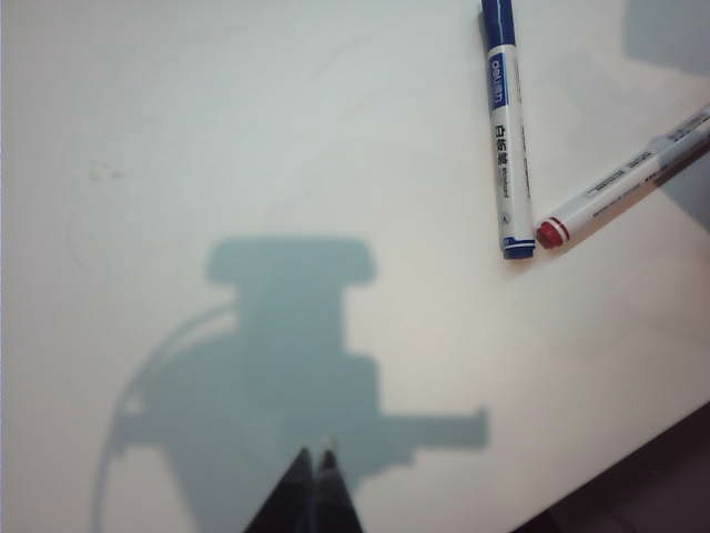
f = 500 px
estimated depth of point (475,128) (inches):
11
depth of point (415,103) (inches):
11
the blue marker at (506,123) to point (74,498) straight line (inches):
12
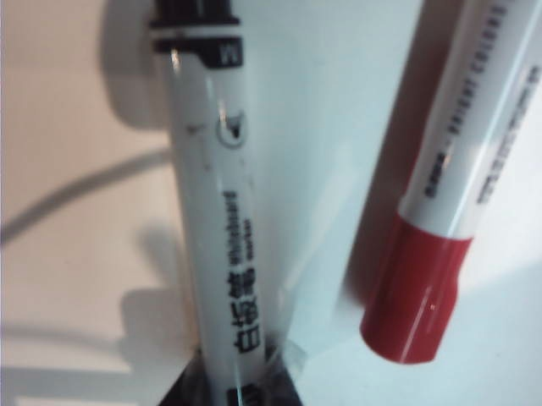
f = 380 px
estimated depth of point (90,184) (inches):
3
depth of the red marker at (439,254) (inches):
3
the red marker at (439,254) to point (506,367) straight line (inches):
2
